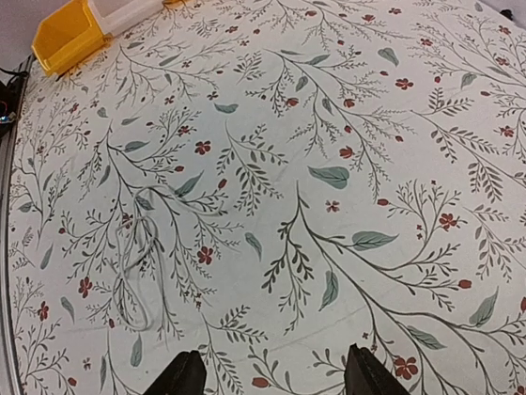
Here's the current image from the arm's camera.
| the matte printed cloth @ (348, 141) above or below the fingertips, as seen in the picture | above |
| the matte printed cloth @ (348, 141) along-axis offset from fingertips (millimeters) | 191 |
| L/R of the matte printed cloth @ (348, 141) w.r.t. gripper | right |
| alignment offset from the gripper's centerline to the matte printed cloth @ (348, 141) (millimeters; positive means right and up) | [66, 23] |
